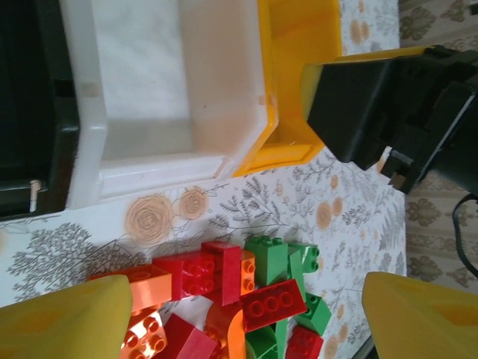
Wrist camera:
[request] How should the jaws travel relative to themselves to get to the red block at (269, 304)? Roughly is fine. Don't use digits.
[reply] two centimetres to the right, then fifteen centimetres down, then thirteen centimetres forward
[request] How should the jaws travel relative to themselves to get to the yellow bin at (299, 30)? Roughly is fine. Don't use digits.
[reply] six centimetres to the right, then eight centimetres up, then twenty-seven centimetres forward
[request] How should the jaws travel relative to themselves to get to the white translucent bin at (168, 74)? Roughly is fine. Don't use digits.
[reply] six centimetres to the left, then five centimetres up, then eighteen centimetres forward
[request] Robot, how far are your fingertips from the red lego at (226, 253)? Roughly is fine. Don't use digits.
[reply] fifteen centimetres
